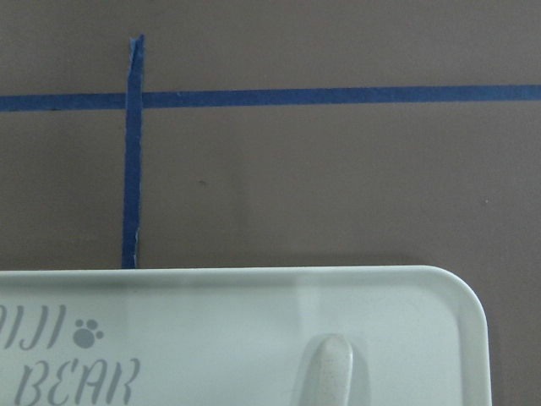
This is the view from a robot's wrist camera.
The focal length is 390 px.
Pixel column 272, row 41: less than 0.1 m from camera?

no

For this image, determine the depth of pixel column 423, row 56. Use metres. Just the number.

0.240

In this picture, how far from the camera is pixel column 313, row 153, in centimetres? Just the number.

23.2

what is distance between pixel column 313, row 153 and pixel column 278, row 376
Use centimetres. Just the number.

12.7

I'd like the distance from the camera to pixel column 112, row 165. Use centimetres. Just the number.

23.0

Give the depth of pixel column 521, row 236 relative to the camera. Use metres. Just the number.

0.228

